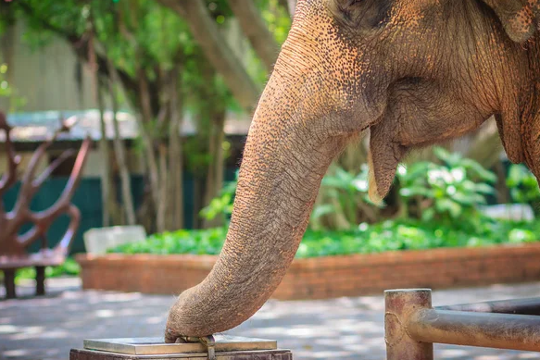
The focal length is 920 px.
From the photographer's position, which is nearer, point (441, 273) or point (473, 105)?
point (473, 105)

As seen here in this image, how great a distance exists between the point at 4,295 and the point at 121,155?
6175 mm

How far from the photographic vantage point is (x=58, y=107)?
944 inches

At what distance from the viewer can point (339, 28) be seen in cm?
269

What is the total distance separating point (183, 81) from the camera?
20053 mm

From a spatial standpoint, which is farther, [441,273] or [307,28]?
[441,273]

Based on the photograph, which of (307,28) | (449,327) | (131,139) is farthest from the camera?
(131,139)

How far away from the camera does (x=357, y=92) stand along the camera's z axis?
266 cm

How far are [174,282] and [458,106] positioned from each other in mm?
9705

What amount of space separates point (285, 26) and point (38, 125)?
7.81 m

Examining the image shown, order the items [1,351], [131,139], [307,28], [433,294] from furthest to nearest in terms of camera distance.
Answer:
[131,139], [433,294], [1,351], [307,28]

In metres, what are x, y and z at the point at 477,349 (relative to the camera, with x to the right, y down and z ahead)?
(1.55, 1.27, 6.89)

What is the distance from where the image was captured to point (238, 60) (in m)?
13.3

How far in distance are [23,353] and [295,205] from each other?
506 cm

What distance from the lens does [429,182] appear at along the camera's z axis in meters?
14.3

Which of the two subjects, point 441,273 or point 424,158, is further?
point 424,158

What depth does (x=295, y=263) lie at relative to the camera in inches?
419

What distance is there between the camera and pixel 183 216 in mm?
23427

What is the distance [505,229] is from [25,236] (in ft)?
23.3

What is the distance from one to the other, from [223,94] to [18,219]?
768cm

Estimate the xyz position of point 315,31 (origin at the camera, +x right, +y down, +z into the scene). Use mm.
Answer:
(133, -437, 2699)

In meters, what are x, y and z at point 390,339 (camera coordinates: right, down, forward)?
(0.45, 0.60, 3.47)

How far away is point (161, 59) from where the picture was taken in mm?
18866
